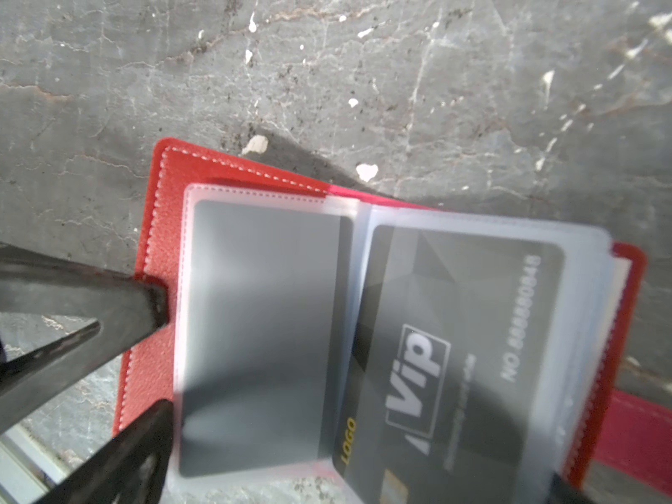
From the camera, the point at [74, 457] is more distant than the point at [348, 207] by 2.2 inches.
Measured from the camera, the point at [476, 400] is 2.8 inches away.
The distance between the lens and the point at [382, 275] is 3.6 inches.
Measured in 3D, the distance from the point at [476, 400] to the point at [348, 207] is 2.4 inches.
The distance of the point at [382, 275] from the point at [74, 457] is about 8.0 inches.
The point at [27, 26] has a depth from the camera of 6.4 inches.
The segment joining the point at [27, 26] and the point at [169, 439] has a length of 9.7 inches.
